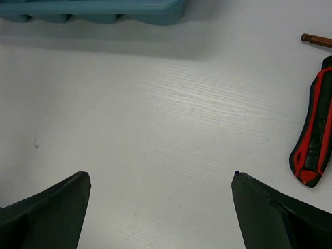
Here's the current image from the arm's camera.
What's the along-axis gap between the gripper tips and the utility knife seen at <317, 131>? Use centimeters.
13.0 cm
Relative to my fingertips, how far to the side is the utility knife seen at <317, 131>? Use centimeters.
18.3 cm right
